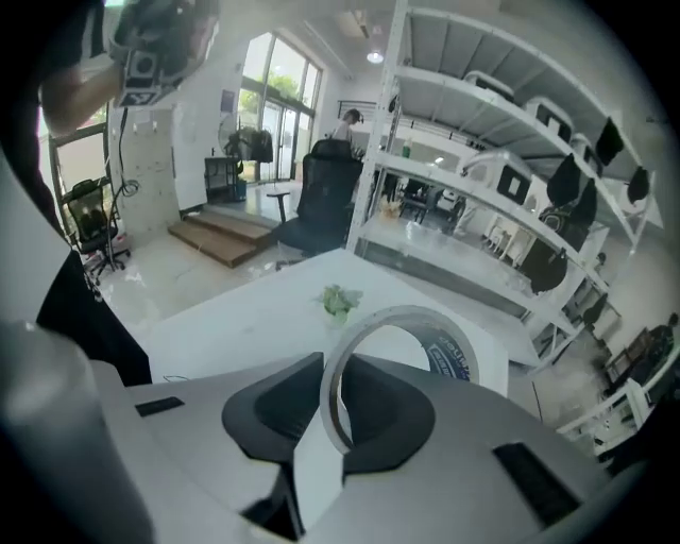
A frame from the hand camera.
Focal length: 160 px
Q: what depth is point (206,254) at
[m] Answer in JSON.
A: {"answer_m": 1.40}
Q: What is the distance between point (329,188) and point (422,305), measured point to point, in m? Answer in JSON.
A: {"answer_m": 1.15}
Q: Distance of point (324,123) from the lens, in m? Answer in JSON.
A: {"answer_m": 4.19}
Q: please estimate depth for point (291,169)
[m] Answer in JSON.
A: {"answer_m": 4.22}
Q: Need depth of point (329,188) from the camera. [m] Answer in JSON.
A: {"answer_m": 1.20}
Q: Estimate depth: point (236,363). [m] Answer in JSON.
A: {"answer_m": 0.23}
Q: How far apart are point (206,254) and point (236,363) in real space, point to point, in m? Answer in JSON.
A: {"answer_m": 1.74}
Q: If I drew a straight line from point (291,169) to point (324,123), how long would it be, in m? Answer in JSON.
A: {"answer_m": 2.09}
